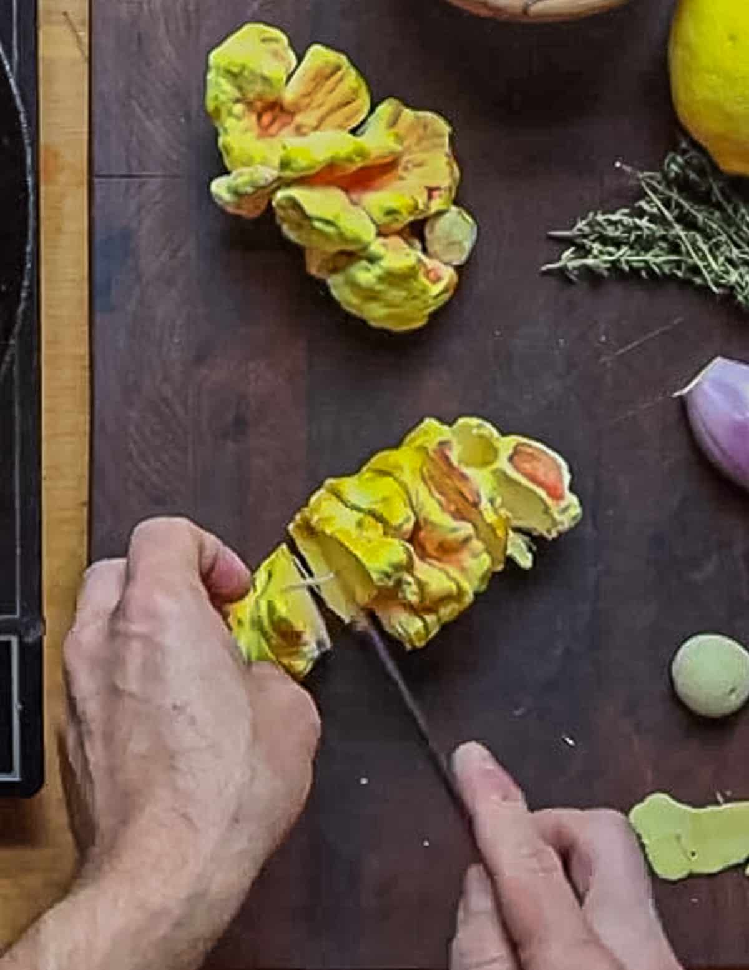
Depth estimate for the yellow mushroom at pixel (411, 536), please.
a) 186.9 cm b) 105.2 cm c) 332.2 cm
b

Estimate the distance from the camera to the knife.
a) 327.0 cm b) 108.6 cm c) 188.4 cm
b

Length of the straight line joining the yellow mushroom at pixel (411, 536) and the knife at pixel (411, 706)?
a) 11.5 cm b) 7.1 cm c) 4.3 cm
b

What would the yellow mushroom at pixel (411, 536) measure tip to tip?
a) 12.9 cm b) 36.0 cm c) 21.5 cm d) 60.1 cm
a

